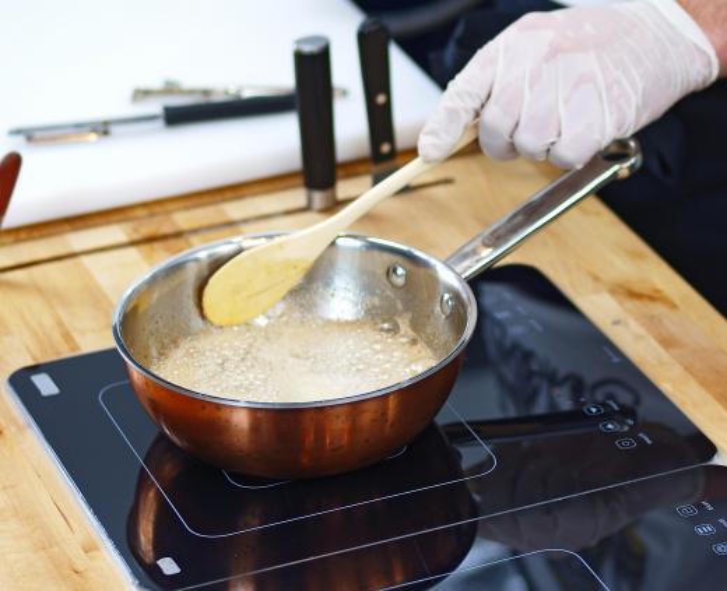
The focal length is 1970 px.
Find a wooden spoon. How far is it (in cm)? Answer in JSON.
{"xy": [294, 253], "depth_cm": 110.6}
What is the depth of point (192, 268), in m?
1.107
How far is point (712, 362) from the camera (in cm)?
114.7
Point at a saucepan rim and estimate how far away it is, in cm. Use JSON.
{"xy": [294, 405], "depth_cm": 97.0}
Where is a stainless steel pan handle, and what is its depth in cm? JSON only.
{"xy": [545, 207], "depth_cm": 114.4}
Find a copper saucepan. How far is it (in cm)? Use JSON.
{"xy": [348, 299], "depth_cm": 114.1}
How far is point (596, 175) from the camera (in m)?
1.161
